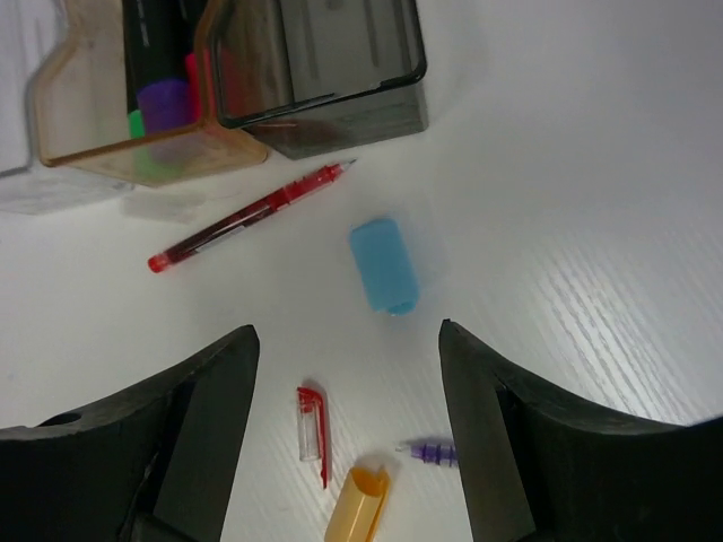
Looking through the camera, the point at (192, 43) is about 22.0 cm away.
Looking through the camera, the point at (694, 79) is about 18.9 cm away.
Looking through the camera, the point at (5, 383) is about 26.7 cm away.
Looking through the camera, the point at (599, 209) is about 19.6 cm away.
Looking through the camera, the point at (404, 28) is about 21.4 cm away.
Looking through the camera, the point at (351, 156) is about 22.1 cm away.
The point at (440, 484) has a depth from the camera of 20.9 cm.
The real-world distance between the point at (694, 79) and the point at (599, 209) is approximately 6.6 cm.
